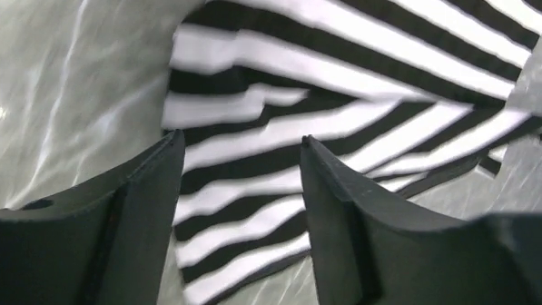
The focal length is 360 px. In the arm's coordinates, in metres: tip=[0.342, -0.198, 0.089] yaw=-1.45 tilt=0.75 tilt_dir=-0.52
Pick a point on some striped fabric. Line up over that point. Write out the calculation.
Striped fabric: pixel (379, 34)
Where the gripper would land: (183, 95)
Error right in the picture ≈ 0.155 m
Error up in the picture ≈ 0.030 m
Picture right, in the arm's axes = (cos(yaw), sin(yaw)) = (cos(-1.45), sin(-1.45)) = (0.121, -0.993)
Picture up, in the arm's axes = (-sin(yaw), cos(yaw)) = (0.993, 0.121)
Move = error right × picture right + error up × picture up = 0.155 × (0.121, -0.993) + 0.030 × (0.993, 0.121) = (0.049, -0.150) m
New position = tip + move = (0.342, -0.198) + (0.049, -0.150) = (0.391, -0.348) m
Distance to move = √(0.049² + (-0.150)²) = 0.158 m
Lined up to begin with (within 0.02 m)? 0.158 ≥ 0.02, so no
